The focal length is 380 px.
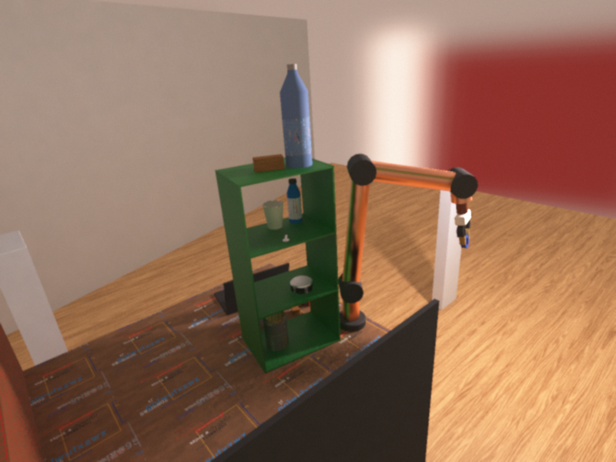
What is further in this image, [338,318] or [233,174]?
[338,318]

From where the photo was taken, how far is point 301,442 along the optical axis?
1.026m

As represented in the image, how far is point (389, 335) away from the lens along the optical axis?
1198 millimetres

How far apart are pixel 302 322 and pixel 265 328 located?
233 mm

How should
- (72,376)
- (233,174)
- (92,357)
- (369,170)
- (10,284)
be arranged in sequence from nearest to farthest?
(233,174) < (369,170) < (72,376) < (92,357) < (10,284)

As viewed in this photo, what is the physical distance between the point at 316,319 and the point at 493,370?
151.4 centimetres

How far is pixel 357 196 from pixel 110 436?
1.109 m

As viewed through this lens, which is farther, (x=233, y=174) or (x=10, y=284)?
(x=10, y=284)

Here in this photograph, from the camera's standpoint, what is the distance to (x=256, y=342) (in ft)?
4.547

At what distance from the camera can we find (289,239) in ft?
4.266

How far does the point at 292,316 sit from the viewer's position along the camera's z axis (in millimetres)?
1698

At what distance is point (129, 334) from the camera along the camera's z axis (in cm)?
165.6

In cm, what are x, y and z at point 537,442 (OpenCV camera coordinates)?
(120.0, 110.8, 201.7)

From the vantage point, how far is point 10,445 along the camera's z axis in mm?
769

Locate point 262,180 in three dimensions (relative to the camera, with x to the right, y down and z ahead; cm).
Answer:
(-13.4, -15.0, 114.4)

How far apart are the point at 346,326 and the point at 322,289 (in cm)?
23.5

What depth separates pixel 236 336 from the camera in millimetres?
1596
